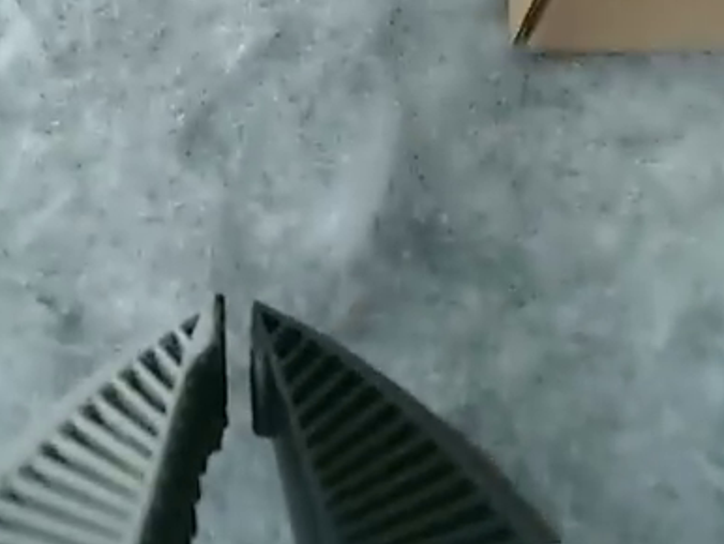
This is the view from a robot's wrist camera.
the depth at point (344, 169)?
15.4 cm
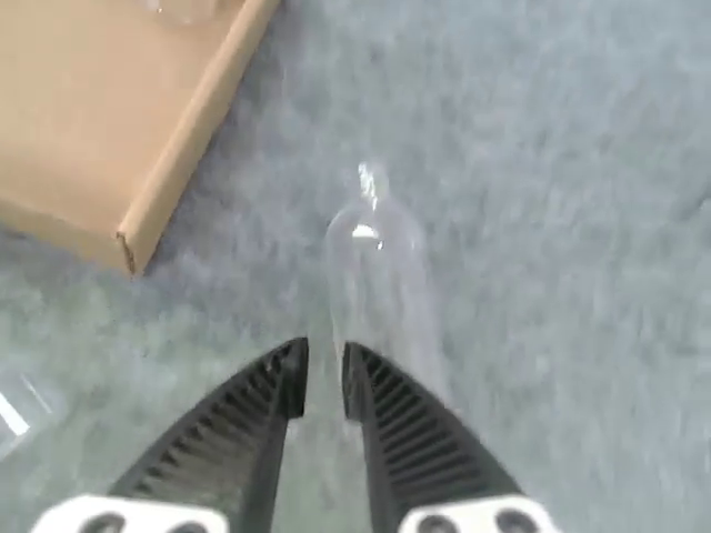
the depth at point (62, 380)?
17.6 cm
